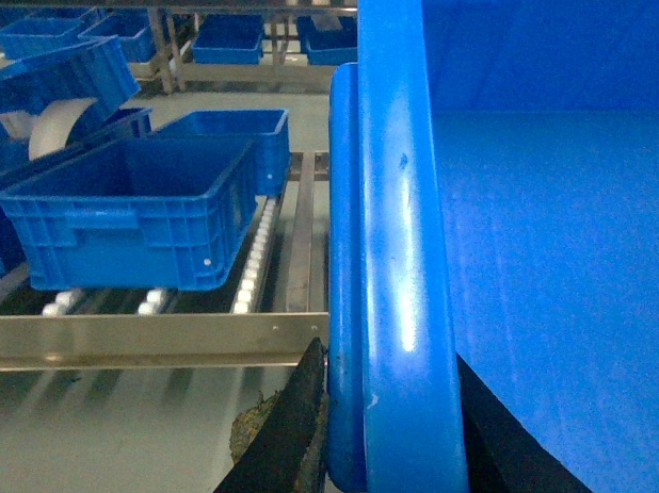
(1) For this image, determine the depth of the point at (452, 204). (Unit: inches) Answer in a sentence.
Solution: The point at (452, 204) appears at a camera distance of 10.4 inches.
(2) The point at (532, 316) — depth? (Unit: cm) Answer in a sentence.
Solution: From the viewpoint of this photo, the point at (532, 316) is 23.6 centimeters away.
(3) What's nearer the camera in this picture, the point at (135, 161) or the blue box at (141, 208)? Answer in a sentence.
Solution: Of the point at (135, 161) and the blue box at (141, 208), the one in front from the camera's view is the blue box at (141, 208).
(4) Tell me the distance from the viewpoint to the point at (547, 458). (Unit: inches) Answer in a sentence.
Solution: The point at (547, 458) lies at roughly 2.4 inches from the camera.
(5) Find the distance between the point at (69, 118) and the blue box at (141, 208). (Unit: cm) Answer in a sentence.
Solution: distance from the point at (69, 118) to the blue box at (141, 208) is roughly 47.3 centimeters
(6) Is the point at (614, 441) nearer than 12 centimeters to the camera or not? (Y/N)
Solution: N
